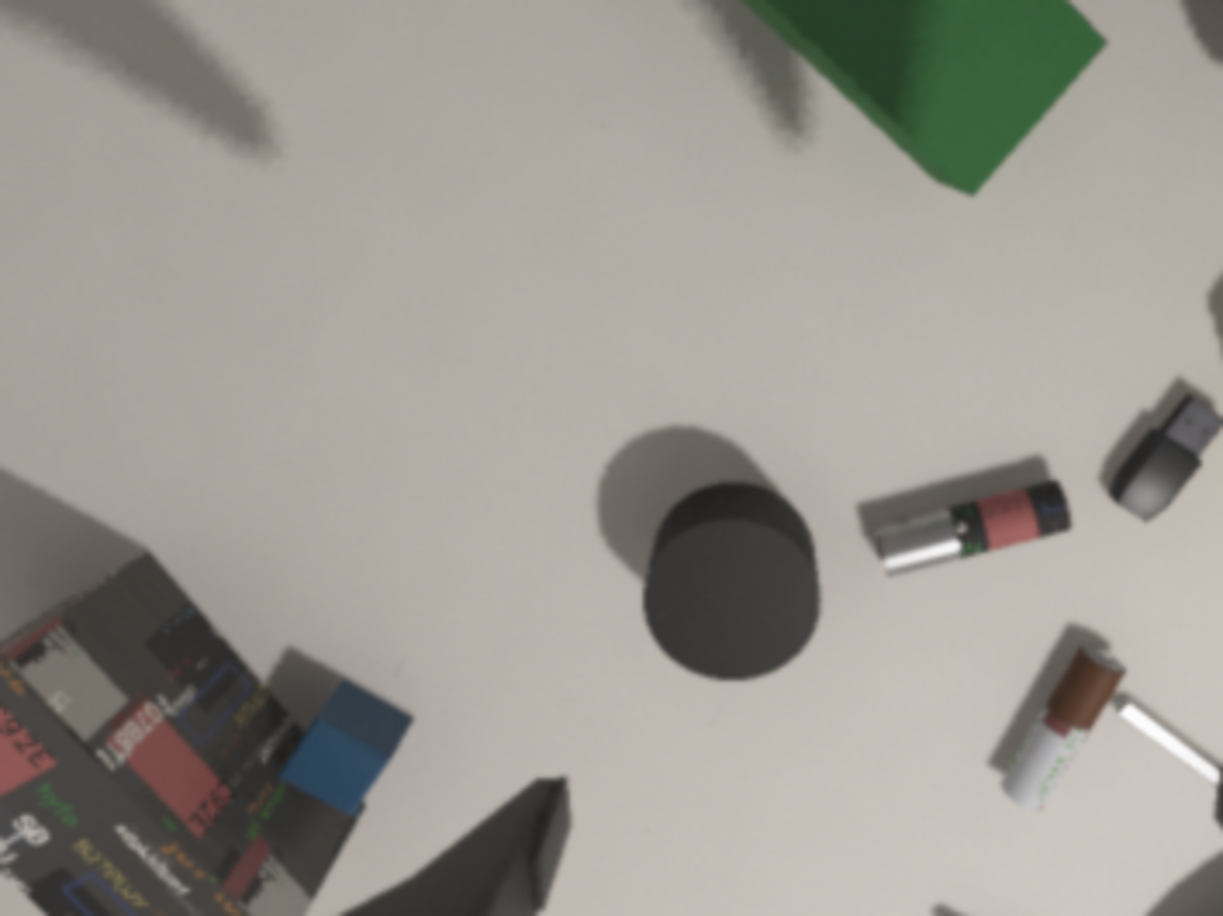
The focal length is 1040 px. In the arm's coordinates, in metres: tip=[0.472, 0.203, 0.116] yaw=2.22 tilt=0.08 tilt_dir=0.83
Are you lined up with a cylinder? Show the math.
Cylinder: pixel (734, 582)
Going straight down, the gripper lands at: (831, 490)
Offset right in the image ~ -0.027 m
Offset up in the image ~ -0.014 m
Image right, in the arm's axes = (cos(yaw), sin(yaw)) = (cos(2.22), sin(2.22)) = (-0.605, 0.797)
Image up, in the arm's axes = (-sin(yaw), cos(yaw)) = (-0.797, -0.605)
Move = offset right * image right + offset up * image up = -0.027 * (-0.605, 0.797) + (-0.014) * (-0.797, -0.605) = (0.027, -0.013) m
Target = tip + move = (0.472, 0.203) + (0.027, -0.013) = (0.499, 0.190) m
Length of the move = sqrt(0.027**2 + (-0.013)**2) = 0.030 m
Lined up (within 0.02 m)? 0.030 >= 0.02, so no
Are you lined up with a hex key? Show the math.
Hex key: pixel (1186, 748)
Going straight down, the gripper lands at: (831, 490)
Offset right in the image ~ 0.105 m
Offset up in the image ~ -0.081 m
Image right, in the arm's axes = (cos(yaw), sin(yaw)) = (cos(2.22), sin(2.22)) = (-0.605, 0.797)
Image up, in the arm's axes = (-sin(yaw), cos(yaw)) = (-0.797, -0.605)
Move = offset right * image right + offset up * image up = 0.105 * (-0.605, 0.797) + (-0.081) * (-0.797, -0.605) = (0.001, 0.133) m
Target = tip + move = (0.472, 0.203) + (0.001, 0.133) = (0.473, 0.336) m
Length of the move = sqrt(0.001**2 + 0.133**2) = 0.133 m
Lined up (within 0.02 m)? 0.133 >= 0.02, so no
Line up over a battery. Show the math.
Battery: pixel (972, 527)
Going straight down, the gripper lands at: (831, 490)
Offset right in the image ~ 0.036 m
Offset up in the image ~ -0.006 m
Image right, in the arm's axes = (cos(yaw), sin(yaw)) = (cos(2.22), sin(2.22)) = (-0.605, 0.797)
Image up, in the arm's axes = (-sin(yaw), cos(yaw)) = (-0.797, -0.605)
Move = offset right * image right + offset up * image up = 0.036 * (-0.605, 0.797) + (-0.006) * (-0.797, -0.605) = (-0.017, 0.032) m
Target = tip + move = (0.472, 0.203) + (-0.017, 0.032) = (0.455, 0.235) m
Length of the move = sqrt((-0.017)**2 + 0.032**2) = 0.036 m
Lined up already (within 0.02 m)? 0.036 >= 0.02, so no
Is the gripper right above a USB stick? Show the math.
USB stick: pixel (1165, 458)
Going straight down, the gripper lands at: (831, 490)
Offset right in the image ~ 0.085 m
Offset up in the image ~ 0.011 m
Image right, in the arm's axes = (cos(yaw), sin(yaw)) = (cos(2.22), sin(2.22)) = (-0.605, 0.797)
Image up, in the arm's axes = (-sin(yaw), cos(yaw)) = (-0.797, -0.605)
Move = offset right * image right + offset up * image up = 0.085 * (-0.605, 0.797) + 0.011 * (-0.797, -0.605) = (-0.060, 0.061) m
Target = tip + move = (0.472, 0.203) + (-0.060, 0.061) = (0.412, 0.264) m
Length of the move = sqrt((-0.060)**2 + 0.061**2) = 0.086 m
Lined up (within 0.02 m)? 0.086 >= 0.02, so no
